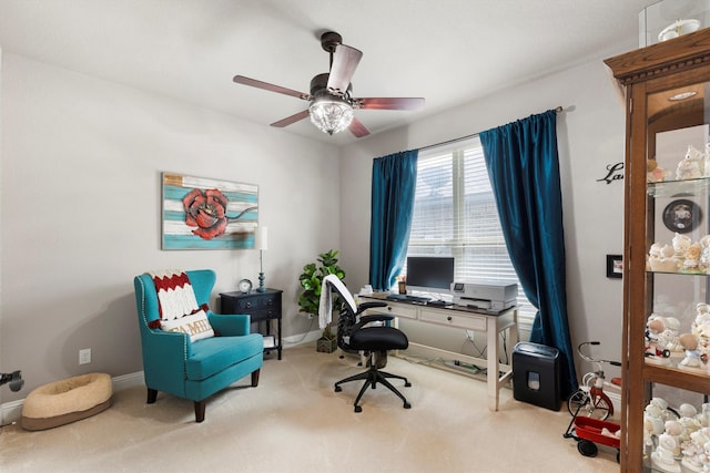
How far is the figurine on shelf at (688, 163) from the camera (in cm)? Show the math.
Edge pixels: (690, 145), (690, 179)
Actual span ≈ 13.1 cm
Span in the image = 179 - 145 = 34 px
Focal length ≈ 320 px
Depth = focal length × actual span / span in the image = 320 × 13.1 / 34 = 123.3 cm
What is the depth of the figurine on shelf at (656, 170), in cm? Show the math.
Edge pixels: (653, 158), (653, 182)
Actual span ≈ 9.3 cm
Span in the image = 182 - 158 = 24 px
Depth = focal length × actual span / span in the image = 320 × 9.3 / 24 = 124.0 cm
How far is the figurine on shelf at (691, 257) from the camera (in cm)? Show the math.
Edge pixels: (694, 243), (694, 273)
Actual span ≈ 11.3 cm
Span in the image = 273 - 243 = 30 px
Depth = focal length × actual span / span in the image = 320 × 11.3 / 30 = 120.5 cm
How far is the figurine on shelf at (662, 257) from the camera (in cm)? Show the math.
Edge pixels: (647, 261), (677, 261)
Actual span ≈ 11.7 cm
Span in the image = 677 - 647 = 30 px
Depth = focal length × actual span / span in the image = 320 × 11.7 / 30 = 124.8 cm
